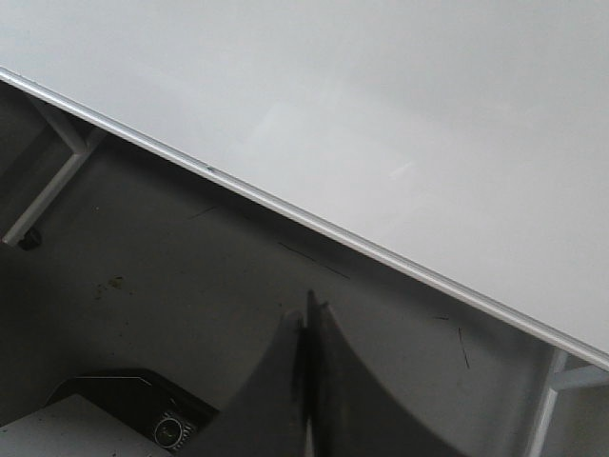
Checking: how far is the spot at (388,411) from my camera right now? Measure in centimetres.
About 7.0 centimetres.

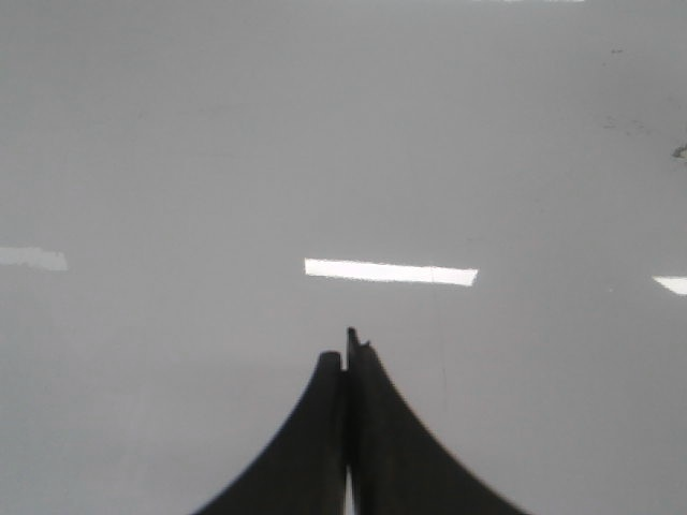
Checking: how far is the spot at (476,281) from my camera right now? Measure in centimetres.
About 36.2 centimetres.

